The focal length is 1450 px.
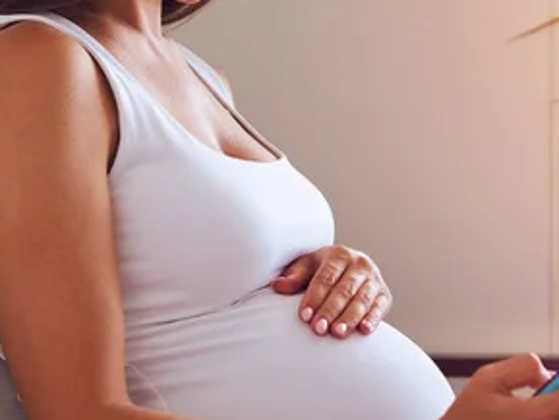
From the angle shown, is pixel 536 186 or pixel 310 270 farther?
pixel 536 186

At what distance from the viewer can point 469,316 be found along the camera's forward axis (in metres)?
2.07

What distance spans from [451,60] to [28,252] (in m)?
1.12

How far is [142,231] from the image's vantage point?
4.01 ft

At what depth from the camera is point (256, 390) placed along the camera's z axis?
1236 mm

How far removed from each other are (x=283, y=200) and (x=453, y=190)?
2.45 ft

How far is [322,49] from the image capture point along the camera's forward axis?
214 cm

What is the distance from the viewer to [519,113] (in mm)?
2058

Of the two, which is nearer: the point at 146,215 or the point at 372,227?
the point at 146,215

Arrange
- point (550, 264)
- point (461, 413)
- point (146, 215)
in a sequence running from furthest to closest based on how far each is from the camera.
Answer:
point (550, 264) → point (146, 215) → point (461, 413)

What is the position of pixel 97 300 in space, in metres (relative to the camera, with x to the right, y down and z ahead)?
(-0.14, 0.07, 1.10)

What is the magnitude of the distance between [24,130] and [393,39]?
1066 mm

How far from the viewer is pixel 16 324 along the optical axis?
1100 millimetres

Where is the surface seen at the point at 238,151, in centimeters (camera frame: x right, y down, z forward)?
(-4, -6, 145)

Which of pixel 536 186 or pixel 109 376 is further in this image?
pixel 536 186

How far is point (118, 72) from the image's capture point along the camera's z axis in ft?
4.10

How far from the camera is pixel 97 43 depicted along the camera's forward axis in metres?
1.27

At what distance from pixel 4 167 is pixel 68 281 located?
0.10 metres

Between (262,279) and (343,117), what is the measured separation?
85 centimetres

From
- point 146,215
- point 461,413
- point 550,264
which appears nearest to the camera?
point 461,413

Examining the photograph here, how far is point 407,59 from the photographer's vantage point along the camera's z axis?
211 cm

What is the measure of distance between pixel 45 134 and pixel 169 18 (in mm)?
529

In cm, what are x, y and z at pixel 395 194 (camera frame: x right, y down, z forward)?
(17, -2, 211)
